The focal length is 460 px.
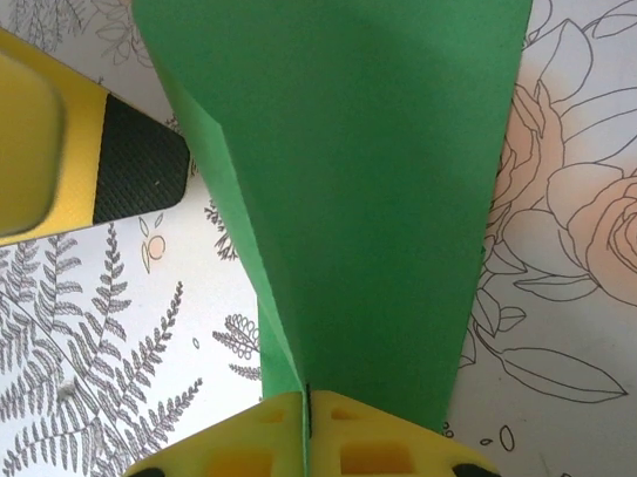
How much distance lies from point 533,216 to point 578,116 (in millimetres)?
22

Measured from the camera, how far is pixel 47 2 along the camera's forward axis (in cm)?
19.7

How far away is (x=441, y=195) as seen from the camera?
0.101 metres

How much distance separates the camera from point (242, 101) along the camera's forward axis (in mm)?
115

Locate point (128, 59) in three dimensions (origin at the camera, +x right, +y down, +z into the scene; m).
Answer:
(-0.069, -0.065, 0.163)

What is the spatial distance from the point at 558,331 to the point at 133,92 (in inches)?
5.85

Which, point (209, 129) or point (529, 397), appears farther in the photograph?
point (209, 129)

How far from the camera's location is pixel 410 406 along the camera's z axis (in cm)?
9.7

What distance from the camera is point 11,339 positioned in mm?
167

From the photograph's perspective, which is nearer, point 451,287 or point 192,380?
point 451,287

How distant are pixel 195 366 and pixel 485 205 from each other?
86 millimetres

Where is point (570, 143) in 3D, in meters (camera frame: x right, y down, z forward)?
(0.050, -0.019, 0.093)

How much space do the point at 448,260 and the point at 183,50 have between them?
0.085 m

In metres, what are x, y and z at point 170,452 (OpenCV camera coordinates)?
(-0.022, 0.032, 0.066)

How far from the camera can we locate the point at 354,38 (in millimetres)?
118

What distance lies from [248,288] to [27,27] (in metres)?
0.177

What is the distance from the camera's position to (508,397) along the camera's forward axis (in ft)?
0.294

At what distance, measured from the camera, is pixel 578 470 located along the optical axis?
0.083 metres

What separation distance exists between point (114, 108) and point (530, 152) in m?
0.089

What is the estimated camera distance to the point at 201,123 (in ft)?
0.378
